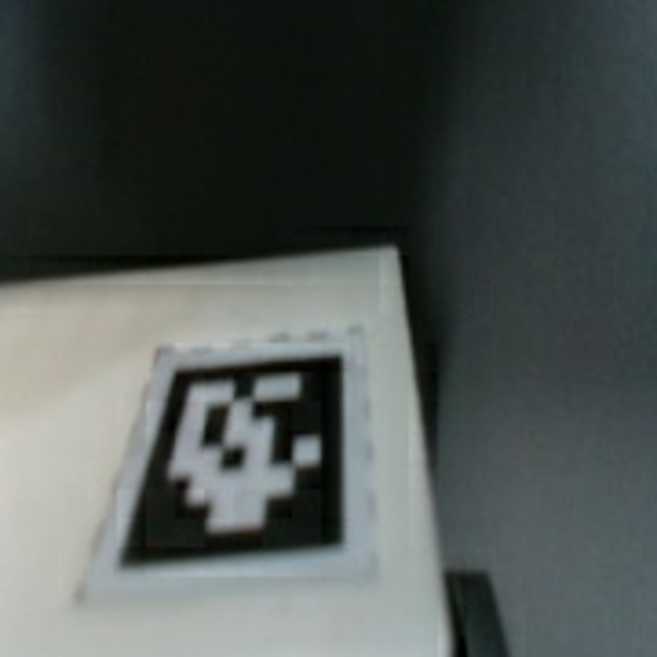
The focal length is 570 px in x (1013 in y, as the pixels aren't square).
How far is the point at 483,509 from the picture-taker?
0.308 feet

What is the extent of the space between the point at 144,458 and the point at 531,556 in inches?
2.58

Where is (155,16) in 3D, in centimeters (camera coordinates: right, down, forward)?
(-2.3, -2.3, 7.5)

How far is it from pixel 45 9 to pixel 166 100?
0.054ft

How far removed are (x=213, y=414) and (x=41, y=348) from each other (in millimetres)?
20

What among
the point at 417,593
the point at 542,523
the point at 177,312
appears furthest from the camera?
the point at 542,523

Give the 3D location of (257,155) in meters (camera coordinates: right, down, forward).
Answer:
(-0.010, -0.014, 0.079)

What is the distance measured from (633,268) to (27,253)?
0.286 feet

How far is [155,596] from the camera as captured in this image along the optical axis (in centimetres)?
4.8

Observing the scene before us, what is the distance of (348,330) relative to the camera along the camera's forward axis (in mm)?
71

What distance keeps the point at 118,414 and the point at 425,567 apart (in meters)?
0.03

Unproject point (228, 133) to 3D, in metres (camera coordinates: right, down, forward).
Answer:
(-0.014, -0.015, 0.079)

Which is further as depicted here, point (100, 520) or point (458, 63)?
point (458, 63)

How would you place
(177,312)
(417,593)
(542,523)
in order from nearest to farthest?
1. (417,593)
2. (177,312)
3. (542,523)

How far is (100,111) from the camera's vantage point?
3.09 inches

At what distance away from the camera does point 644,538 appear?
0.311 ft

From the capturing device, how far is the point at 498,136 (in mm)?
78

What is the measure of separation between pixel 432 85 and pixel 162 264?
0.134 feet

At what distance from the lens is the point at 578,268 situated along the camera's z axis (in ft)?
0.27

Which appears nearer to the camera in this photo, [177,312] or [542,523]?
[177,312]

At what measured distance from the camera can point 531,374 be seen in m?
0.09

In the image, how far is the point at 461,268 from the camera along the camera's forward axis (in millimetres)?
83
